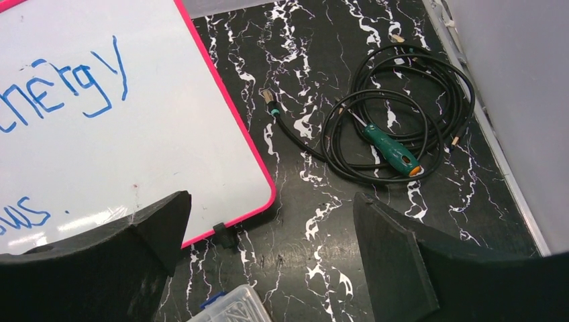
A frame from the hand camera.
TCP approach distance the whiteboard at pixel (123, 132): 12.5 cm
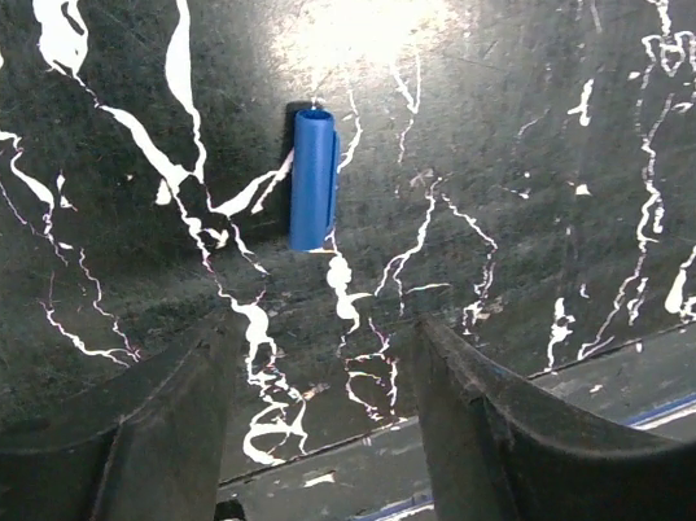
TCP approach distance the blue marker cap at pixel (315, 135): 4.3 cm
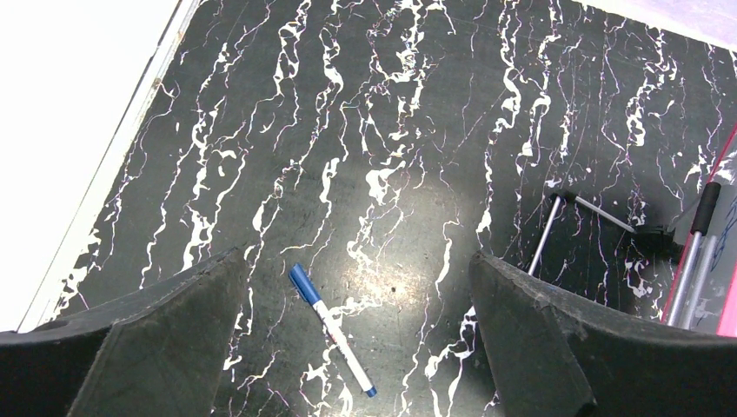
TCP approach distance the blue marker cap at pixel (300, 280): 9.9 cm
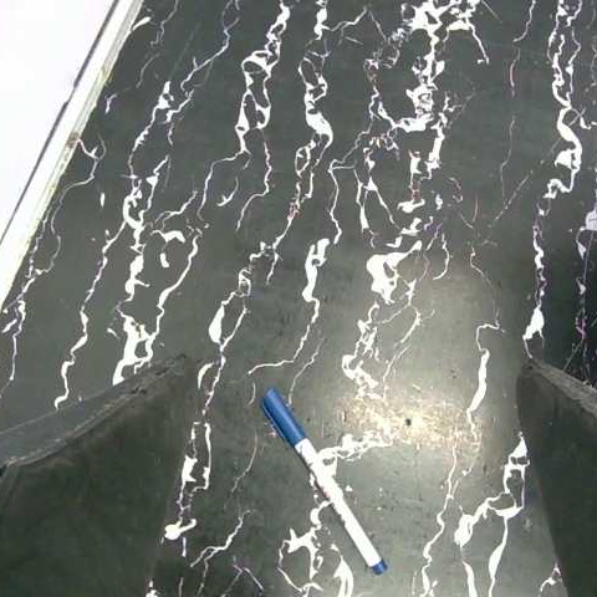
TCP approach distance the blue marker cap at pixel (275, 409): 9.8 cm
